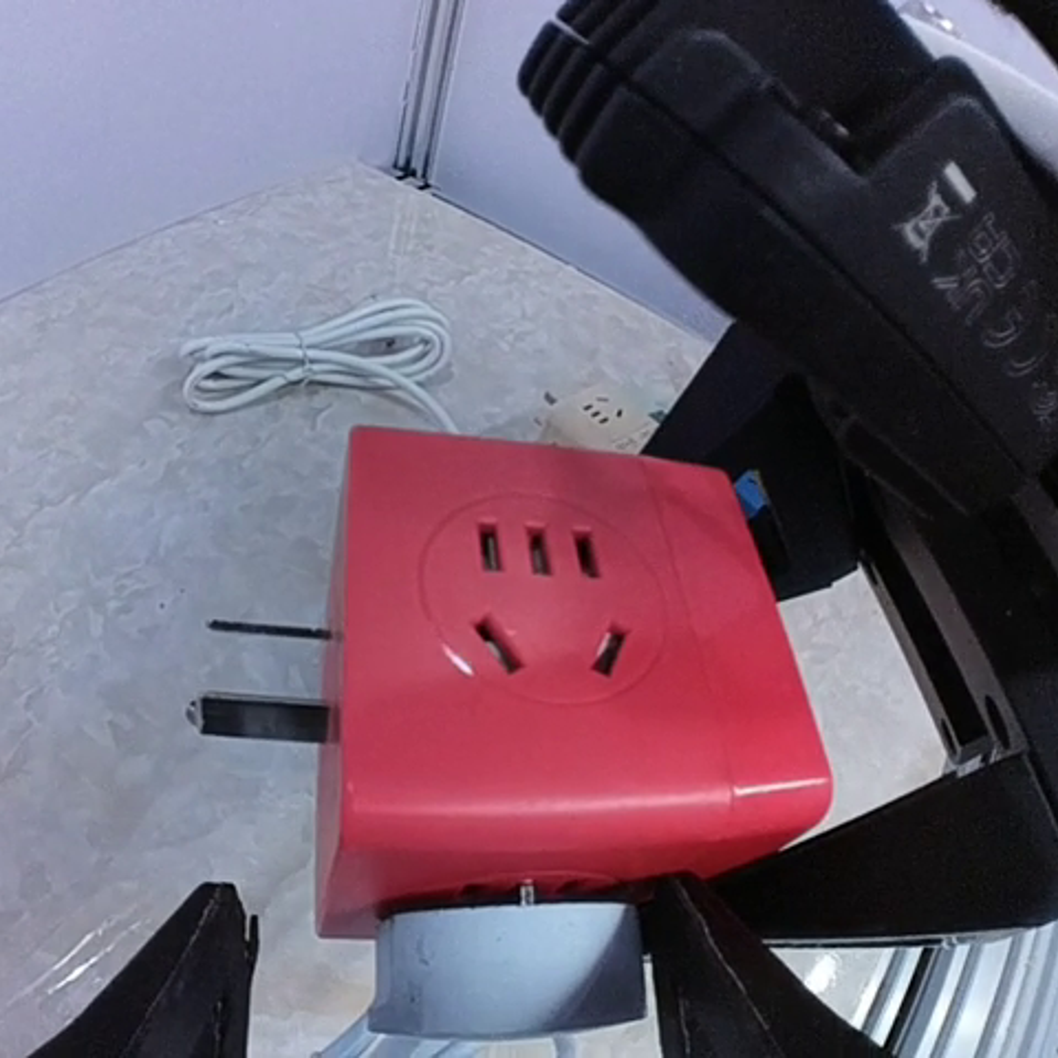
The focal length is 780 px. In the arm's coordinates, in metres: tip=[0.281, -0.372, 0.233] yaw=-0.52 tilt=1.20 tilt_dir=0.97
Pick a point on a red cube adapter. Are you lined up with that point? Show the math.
Red cube adapter: at (565, 693)
Going straight down, the gripper lands at: (448, 916)
Gap right in the picture ≈ 0.007 m
Gap up in the picture ≈ 0.017 m
Picture right, in the arm's axes = (cos(yaw), sin(yaw)) = (cos(-0.52), sin(-0.52)) = (0.868, -0.497)
Picture up, in the arm's axes = (-sin(yaw), cos(yaw)) = (0.497, 0.868)
Move = gap right × picture right + gap up × picture up = 0.007 × (0.868, -0.497) + 0.017 × (0.497, 0.868) = (0.015, 0.011) m
Goal = tip + move = (0.281, -0.372) + (0.015, 0.011) = (0.296, -0.361) m
Length of the move = √(0.015² + 0.011²) = 0.019 m
Lined up (within 0.02 m)? 0.019 < 0.02, so yes
